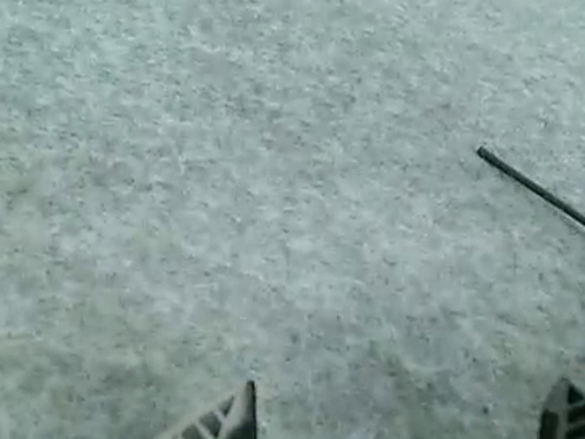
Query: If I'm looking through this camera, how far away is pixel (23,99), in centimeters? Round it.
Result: 27 cm
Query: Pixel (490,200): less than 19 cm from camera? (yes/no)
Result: no
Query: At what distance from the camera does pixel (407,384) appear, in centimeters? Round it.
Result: 25 cm
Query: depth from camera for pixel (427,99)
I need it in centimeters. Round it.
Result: 39 cm
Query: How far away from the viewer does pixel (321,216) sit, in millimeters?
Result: 292 mm
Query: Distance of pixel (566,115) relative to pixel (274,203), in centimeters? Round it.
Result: 24 cm
